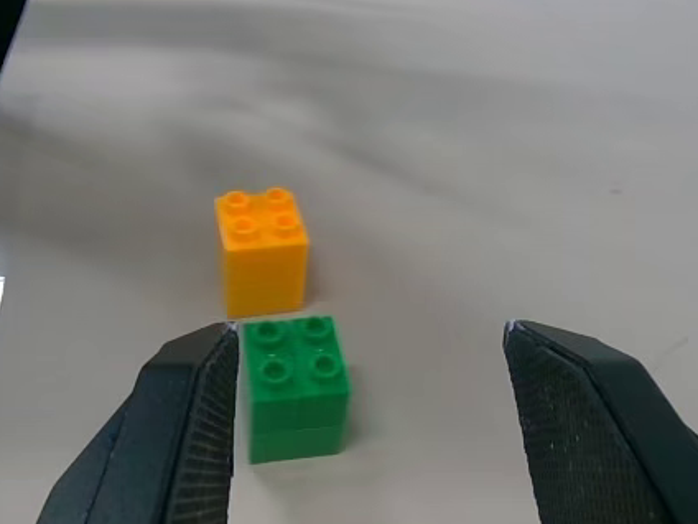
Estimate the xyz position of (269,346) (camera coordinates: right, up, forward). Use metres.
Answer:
(-0.023, -0.024, 0.185)

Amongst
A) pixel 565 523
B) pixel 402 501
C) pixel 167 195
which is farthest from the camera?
pixel 167 195

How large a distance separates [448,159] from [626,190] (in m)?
0.089

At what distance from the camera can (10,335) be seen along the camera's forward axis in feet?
0.738

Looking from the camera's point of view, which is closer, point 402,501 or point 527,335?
point 527,335

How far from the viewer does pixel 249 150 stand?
0.314 meters

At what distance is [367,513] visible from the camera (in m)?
0.195

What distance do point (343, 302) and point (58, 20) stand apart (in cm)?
26.1

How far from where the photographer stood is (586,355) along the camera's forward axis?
8.2 cm

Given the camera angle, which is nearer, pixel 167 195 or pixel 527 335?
pixel 527 335

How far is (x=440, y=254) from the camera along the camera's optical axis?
28.1 centimetres

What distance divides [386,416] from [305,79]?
0.701 ft

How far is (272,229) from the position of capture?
0.739 feet

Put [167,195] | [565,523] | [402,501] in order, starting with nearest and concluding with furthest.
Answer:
1. [565,523]
2. [402,501]
3. [167,195]

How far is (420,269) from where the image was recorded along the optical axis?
0.273 metres

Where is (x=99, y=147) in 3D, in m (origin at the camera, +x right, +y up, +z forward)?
(-0.117, 0.054, 0.302)

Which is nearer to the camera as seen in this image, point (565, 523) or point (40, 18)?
point (565, 523)

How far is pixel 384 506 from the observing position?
19.8cm

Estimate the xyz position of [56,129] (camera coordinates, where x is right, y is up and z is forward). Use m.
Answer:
(-0.140, 0.064, 0.307)

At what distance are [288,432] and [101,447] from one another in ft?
0.406

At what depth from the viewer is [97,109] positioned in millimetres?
323
